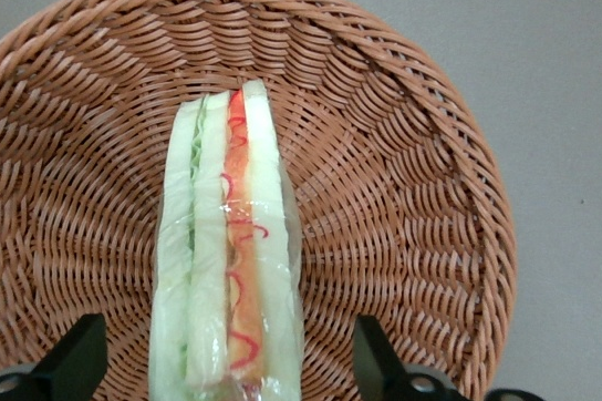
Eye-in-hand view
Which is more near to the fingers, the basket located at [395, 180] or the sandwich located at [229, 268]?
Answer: the sandwich
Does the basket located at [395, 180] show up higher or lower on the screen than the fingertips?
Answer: higher
